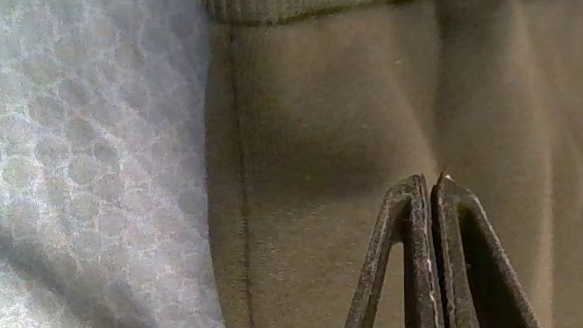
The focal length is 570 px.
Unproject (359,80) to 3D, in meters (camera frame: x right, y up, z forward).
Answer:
(0.015, 0.019, 0.132)

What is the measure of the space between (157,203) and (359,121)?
5.3 centimetres

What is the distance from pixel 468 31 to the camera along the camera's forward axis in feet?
0.510

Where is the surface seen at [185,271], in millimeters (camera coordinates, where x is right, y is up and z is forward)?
(-27, -27, 149)

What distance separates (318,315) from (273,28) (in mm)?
65

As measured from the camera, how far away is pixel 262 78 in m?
0.122

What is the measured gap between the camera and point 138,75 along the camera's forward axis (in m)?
0.138

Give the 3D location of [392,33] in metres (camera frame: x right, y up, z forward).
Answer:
(0.025, 0.032, 0.144)

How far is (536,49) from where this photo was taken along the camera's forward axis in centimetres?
17.3

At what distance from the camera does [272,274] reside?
130 mm

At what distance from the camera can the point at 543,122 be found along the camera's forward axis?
162 millimetres

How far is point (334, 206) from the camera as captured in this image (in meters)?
0.131

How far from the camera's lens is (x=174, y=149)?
0.474 ft

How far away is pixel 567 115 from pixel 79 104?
0.143 metres

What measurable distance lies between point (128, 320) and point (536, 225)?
11.2 centimetres

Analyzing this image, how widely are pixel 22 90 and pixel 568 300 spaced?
16.4 centimetres

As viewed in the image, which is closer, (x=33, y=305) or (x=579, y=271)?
(x=33, y=305)

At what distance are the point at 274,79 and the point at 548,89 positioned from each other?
3.90 inches

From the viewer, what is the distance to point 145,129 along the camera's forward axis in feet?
0.461
